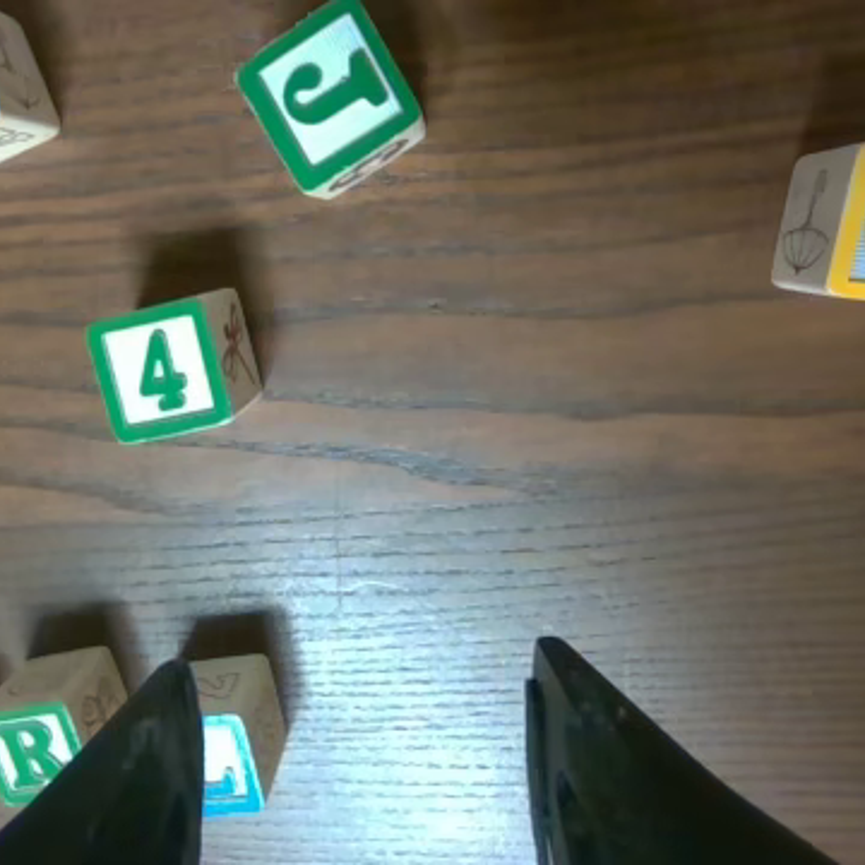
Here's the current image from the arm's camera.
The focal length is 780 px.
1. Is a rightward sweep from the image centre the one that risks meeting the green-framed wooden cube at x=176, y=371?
no
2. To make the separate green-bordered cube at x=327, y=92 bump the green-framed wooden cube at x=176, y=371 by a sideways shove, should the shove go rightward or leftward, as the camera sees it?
leftward
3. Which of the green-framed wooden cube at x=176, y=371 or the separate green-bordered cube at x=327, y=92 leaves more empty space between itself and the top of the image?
the green-framed wooden cube
